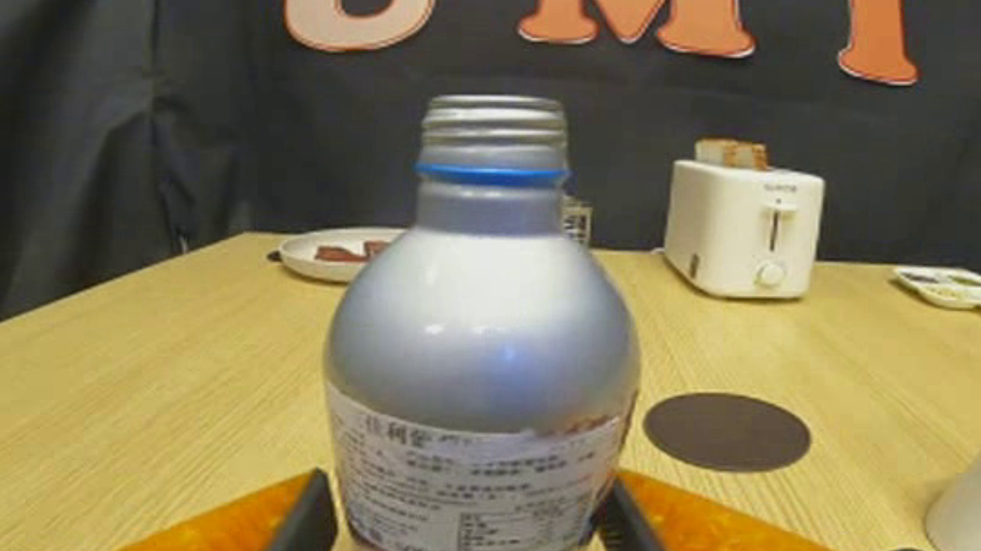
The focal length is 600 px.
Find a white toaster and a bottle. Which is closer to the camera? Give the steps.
White toaster: pixel (743, 228), depth ≈ 52.6 cm
Bottle: pixel (482, 380), depth ≈ 10.9 cm
Compare the depths: 10.9 < 52.6
Closer: bottle
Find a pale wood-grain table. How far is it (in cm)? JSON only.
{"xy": [88, 419], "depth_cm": 30.0}
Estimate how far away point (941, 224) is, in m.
0.684
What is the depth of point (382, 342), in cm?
11.5
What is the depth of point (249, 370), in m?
0.393
